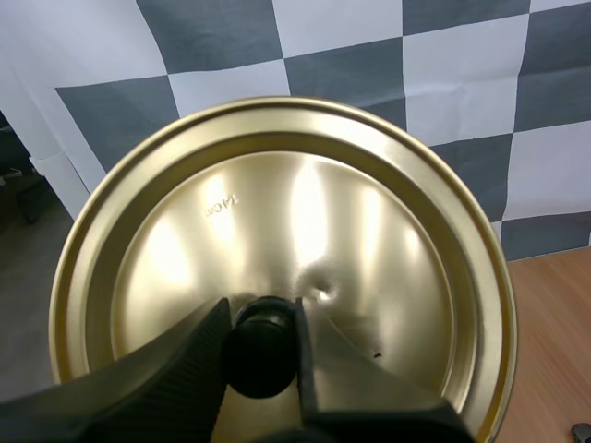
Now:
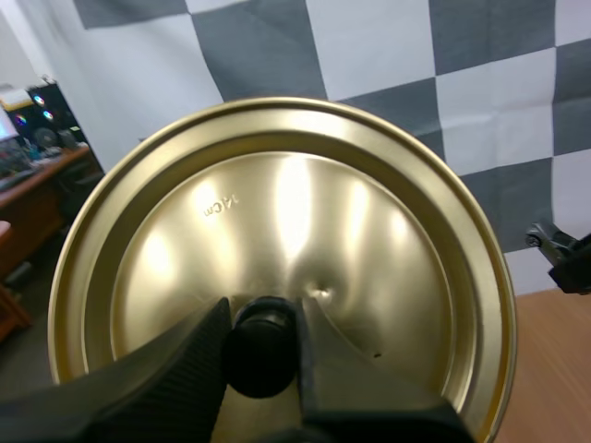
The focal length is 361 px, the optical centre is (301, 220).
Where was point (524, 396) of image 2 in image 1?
[524, 389]
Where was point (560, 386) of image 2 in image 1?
[560, 380]
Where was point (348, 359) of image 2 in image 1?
on the gripper
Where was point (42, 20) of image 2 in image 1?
out of view
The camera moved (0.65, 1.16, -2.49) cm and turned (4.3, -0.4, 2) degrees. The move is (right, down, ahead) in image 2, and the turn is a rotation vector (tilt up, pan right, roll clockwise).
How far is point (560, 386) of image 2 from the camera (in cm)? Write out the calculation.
Same point in image 1: (560, 380)
Lens distortion: small
Without the rotation = (560, 380) rotated by (-4.3, 0.4, -2) degrees = (580, 405)
Parallax in x = 580 − 560 = 20 px
Pixels from centre = 580 − 301 = 279 px
Depth = (focal length × move right − pixels from centre × move ahead) ÷ parallax = (361 × 0.65 − 279 × (-2.49)) ÷ 20 = (234.65 − (-694.71)) ÷ 20 = 929.36 ÷ 20 = 46.5 cm
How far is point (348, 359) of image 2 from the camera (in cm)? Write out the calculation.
Same point in image 1: it moves with the camera, so can't triangulate
Depth ≈ 7.5 cm
